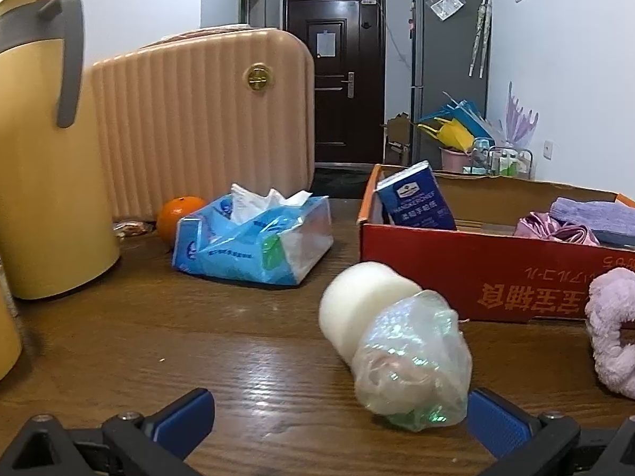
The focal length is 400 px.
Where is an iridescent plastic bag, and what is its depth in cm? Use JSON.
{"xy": [410, 367], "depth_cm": 17.2}
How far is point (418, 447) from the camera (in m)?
0.187
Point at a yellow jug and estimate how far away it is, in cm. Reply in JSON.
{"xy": [38, 136], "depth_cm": 24.9}
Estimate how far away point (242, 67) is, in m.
0.373
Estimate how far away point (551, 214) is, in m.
0.371
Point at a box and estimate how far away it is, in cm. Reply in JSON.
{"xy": [490, 273], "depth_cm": 26.4}
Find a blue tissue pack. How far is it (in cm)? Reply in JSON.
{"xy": [410, 194], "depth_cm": 35.4}
